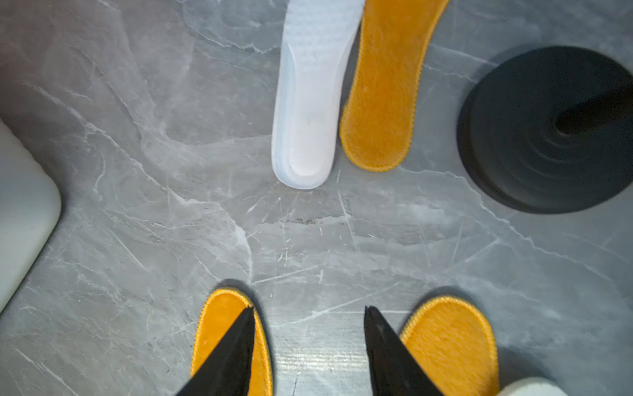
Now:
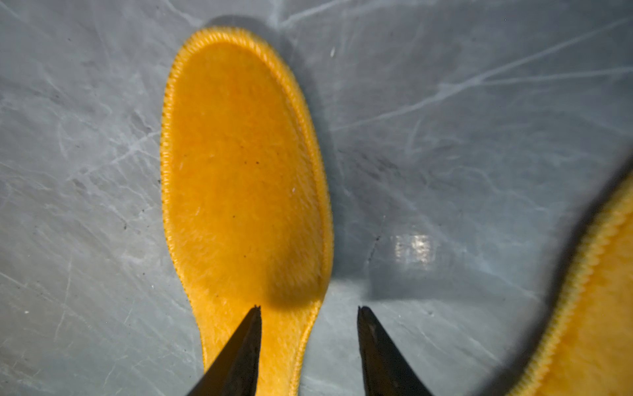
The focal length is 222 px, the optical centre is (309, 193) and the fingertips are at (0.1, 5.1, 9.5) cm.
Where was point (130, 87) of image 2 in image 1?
[187, 301]
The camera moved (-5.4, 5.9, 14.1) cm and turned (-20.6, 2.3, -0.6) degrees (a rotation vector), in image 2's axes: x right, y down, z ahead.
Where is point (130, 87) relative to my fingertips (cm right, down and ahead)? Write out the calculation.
Same point in image 1: (187, 301)
Lens distortion: small, but non-square pixels can throw off triangulation
Depth by eye: about 9.8 cm
Right of the camera: about -7.9 cm
Down from the camera: about -4.3 cm
From the fingertips = (right, down, depth) - fingertips = (-7.9, -4.3, 9.8) - (0.1, 5.1, 9.5) = (-8.0, -9.4, 0.3) cm
Would closing now pinch that exact spot? no
